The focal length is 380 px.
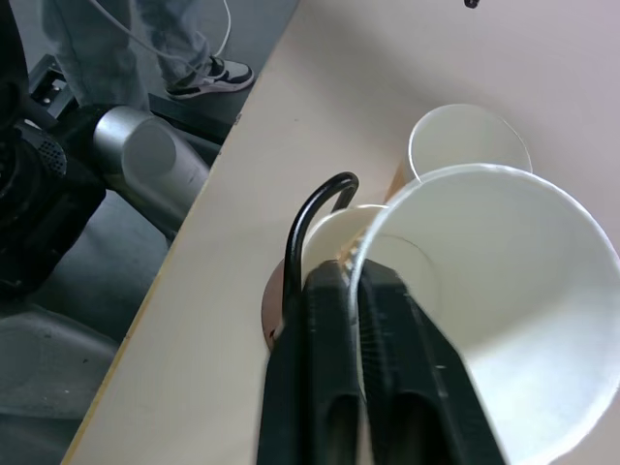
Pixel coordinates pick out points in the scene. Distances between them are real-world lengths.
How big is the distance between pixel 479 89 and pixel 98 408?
388mm

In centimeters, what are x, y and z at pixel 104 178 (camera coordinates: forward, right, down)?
(41.5, -21.9, -5.9)

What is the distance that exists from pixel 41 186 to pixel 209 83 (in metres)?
0.893

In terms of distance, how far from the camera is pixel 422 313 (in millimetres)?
70

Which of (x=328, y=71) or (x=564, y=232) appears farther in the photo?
(x=328, y=71)

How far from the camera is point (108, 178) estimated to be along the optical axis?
1.367 feet

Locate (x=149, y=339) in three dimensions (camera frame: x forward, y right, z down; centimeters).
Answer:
(24.3, -9.9, 6.8)

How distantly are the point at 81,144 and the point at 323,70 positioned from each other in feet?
0.852

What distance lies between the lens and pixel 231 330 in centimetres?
24.9

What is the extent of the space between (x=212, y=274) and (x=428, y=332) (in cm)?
21.2

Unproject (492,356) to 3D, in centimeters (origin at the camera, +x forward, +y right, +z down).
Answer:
(11.5, 5.7, 3.8)

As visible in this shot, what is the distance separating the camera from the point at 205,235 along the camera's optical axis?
269mm

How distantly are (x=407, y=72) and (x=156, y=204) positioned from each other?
324 millimetres

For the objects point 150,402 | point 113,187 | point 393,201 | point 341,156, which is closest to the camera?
point 393,201

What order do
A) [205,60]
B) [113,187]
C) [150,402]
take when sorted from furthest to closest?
[205,60] > [113,187] > [150,402]

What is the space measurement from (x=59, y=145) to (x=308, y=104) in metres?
0.245

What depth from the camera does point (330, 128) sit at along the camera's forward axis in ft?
1.017

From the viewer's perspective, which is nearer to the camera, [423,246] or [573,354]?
[573,354]

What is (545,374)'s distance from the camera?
98 millimetres

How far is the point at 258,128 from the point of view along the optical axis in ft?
0.995

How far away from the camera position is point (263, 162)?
0.962 feet

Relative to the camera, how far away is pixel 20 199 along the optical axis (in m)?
0.335
